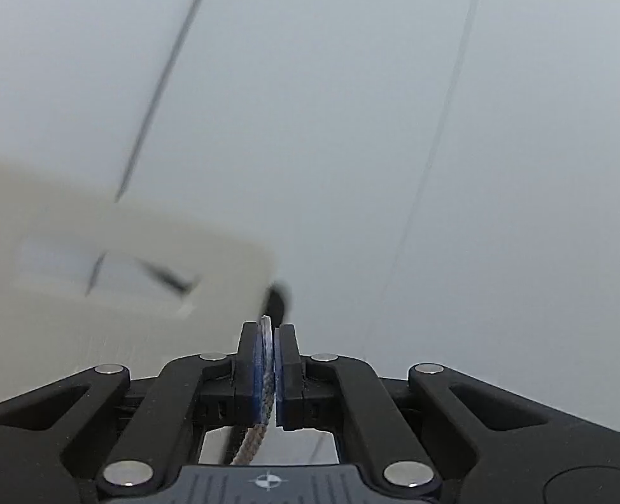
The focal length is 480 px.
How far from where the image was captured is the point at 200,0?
41.12 inches

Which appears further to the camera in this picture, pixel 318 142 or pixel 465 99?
pixel 318 142

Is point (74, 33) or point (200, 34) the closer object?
point (74, 33)

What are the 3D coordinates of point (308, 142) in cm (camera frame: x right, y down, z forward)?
(-0.2, -17.7, 76.2)

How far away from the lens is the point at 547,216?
1.733ft

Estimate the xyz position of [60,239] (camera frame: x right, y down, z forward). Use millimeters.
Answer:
(-169, -7, 293)

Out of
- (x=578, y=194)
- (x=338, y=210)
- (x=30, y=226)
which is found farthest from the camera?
(x=338, y=210)

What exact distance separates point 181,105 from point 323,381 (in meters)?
0.985

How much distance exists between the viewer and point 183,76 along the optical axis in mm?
1005

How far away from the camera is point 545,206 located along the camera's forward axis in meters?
0.532

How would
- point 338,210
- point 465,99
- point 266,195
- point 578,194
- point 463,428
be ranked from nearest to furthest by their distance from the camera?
point 463,428, point 578,194, point 465,99, point 338,210, point 266,195

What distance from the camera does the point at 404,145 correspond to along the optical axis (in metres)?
0.660

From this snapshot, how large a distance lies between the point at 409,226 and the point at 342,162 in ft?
0.510

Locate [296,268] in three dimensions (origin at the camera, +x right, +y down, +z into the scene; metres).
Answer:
(-0.021, 0.025, 0.732)

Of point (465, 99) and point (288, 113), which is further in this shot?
point (288, 113)

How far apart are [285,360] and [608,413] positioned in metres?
0.509

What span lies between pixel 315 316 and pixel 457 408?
0.619 m

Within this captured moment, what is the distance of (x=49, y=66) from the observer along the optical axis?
2.793 feet

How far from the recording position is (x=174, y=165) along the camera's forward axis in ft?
3.138

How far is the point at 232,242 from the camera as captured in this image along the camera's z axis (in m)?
0.394

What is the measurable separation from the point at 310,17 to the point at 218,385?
847mm

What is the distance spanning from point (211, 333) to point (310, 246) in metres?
0.355

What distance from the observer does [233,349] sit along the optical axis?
1.329 feet
